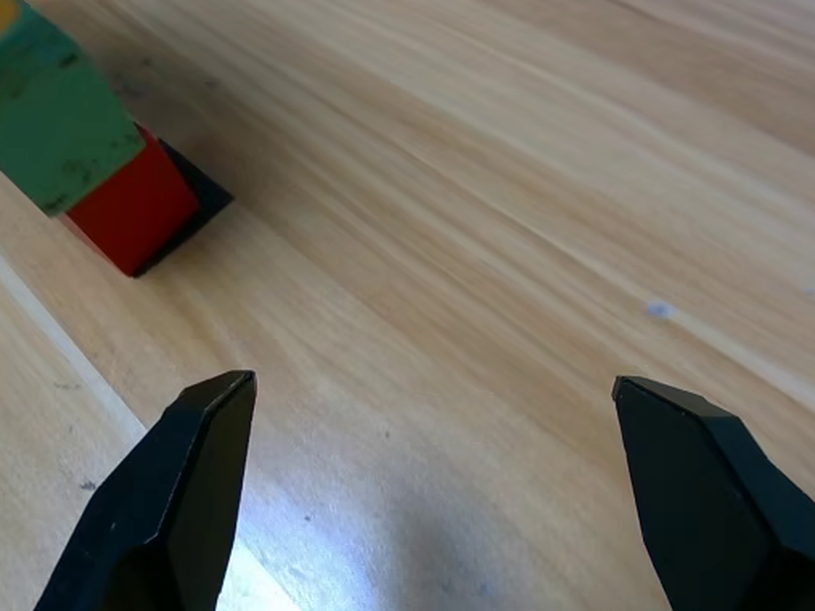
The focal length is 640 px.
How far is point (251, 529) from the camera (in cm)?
19.2
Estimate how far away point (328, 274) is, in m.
0.229
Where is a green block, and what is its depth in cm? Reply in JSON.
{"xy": [34, 110], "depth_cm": 18.0}
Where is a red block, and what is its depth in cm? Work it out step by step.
Pixel: (135, 209)
Edge pixels: (98, 248), (174, 163)
Size in pixels = √((174 − 98)² + (248 − 163)²) = 114 px
Real size ≈ 4.1 cm
Depth = focal length × real size / size in pixels = 640 × 4.1 / 114 = 23.0 cm
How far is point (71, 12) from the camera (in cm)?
33.2
